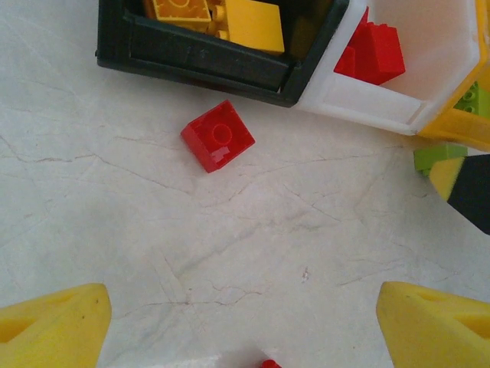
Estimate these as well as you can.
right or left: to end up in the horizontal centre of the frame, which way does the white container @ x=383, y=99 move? left
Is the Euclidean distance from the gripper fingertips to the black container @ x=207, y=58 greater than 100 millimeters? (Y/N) Y
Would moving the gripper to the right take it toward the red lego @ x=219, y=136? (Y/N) N
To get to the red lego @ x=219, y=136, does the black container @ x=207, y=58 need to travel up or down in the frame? down
